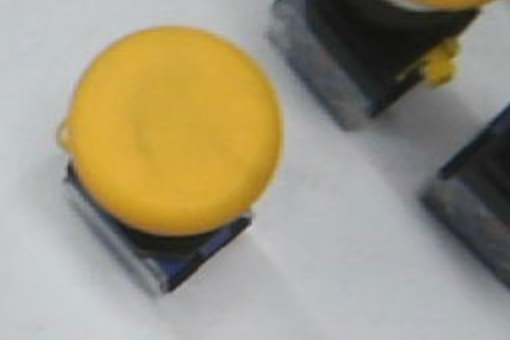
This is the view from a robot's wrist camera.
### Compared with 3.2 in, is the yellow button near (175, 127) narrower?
yes

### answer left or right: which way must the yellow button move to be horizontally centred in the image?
right

